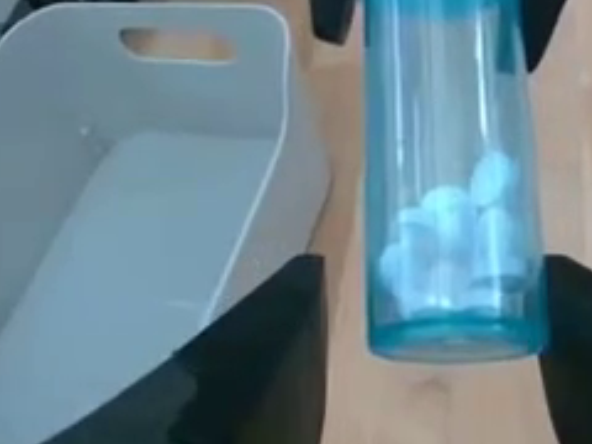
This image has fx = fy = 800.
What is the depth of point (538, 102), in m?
0.345
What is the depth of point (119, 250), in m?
0.351
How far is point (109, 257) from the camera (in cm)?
35.1
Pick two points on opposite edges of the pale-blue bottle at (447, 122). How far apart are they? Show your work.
Physical size ≈ 2.2 cm
Endpoints: (366, 127), (531, 117)
Size in pixels = sqrt((531 - 366)^2 + (127 - 117)^2) = 165 px
